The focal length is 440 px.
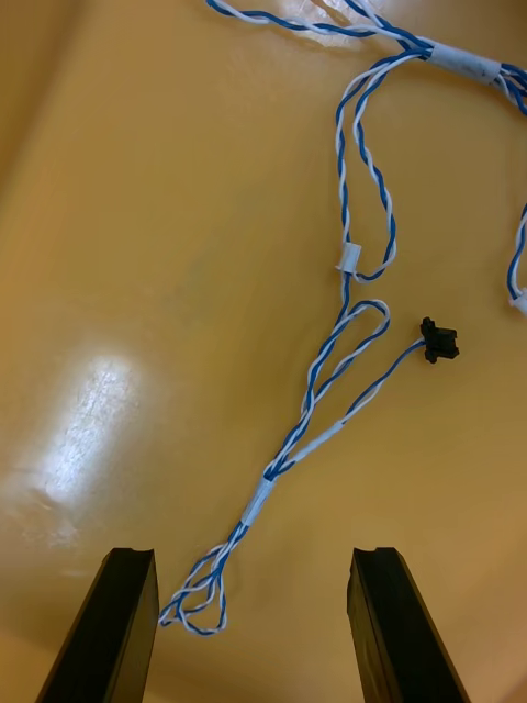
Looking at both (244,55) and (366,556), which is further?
(244,55)

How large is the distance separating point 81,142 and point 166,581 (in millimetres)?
156

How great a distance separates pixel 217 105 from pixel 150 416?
0.321ft

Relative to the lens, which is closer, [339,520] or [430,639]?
[430,639]

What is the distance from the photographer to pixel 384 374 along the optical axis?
14.2cm

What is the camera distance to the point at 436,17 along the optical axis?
0.114 m

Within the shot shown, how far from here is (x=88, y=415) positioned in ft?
0.481

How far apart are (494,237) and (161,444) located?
4.94 inches

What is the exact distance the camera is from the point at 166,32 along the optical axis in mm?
116

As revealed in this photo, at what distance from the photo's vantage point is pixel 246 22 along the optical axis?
0.378 feet

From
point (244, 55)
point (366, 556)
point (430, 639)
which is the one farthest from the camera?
point (244, 55)

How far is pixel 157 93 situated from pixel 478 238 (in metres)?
0.103

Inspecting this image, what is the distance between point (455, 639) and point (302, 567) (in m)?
0.075

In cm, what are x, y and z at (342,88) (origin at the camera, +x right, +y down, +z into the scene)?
(2.4, -7.3, 11.9)

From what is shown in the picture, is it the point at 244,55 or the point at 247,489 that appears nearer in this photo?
the point at 244,55

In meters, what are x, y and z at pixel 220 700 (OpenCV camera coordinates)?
(-0.015, 0.151, 0.185)

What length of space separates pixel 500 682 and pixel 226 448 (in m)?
0.161

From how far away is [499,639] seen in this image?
0.177 metres

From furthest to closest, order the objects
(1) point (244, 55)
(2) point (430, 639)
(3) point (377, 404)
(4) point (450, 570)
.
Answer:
1. (4) point (450, 570)
2. (3) point (377, 404)
3. (1) point (244, 55)
4. (2) point (430, 639)

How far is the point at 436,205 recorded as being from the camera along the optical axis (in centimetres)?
12.8

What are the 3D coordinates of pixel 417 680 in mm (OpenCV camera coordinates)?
(27, 54, 70)

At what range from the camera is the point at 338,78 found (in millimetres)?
118

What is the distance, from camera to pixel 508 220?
12.9 centimetres
